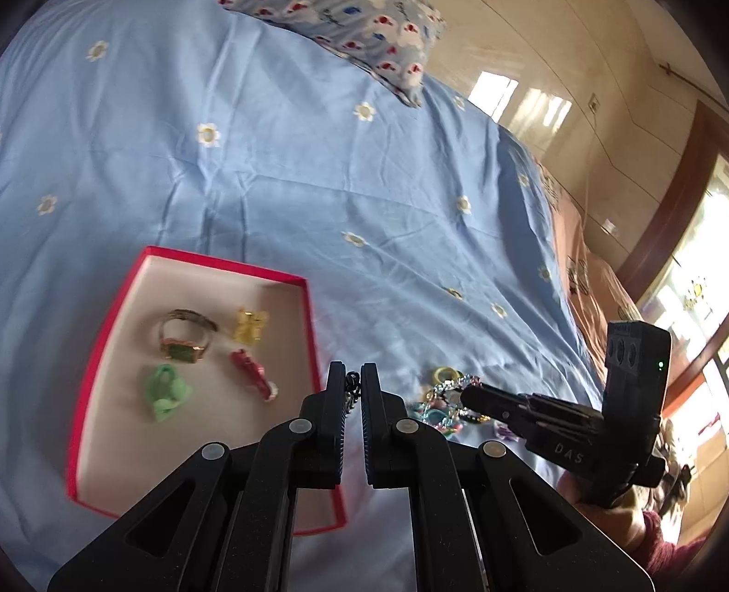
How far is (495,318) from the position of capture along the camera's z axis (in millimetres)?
520

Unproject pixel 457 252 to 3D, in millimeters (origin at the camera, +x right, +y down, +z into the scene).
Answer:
(219, -101, 635)

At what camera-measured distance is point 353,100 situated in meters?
0.485

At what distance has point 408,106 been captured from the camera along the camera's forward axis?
540 mm

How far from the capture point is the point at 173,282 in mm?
273

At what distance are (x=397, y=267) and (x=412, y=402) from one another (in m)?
0.245

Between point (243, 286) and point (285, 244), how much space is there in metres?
0.107

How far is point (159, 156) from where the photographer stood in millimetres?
333

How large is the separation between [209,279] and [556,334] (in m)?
0.777

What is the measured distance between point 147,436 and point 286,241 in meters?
0.328

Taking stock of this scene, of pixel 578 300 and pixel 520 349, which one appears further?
pixel 578 300

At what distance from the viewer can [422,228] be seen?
602 mm

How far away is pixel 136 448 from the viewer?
0.470 feet

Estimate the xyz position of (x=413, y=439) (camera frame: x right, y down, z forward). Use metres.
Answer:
(0.014, 0.039, 0.070)

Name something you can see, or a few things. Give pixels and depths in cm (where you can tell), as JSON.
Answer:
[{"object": "red box", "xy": [305, 319], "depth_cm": 32.0}, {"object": "green stone", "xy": [185, 339]}]

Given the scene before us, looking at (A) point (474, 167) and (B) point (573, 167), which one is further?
(B) point (573, 167)

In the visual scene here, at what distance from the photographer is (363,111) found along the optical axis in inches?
19.86

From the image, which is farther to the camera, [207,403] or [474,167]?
[474,167]
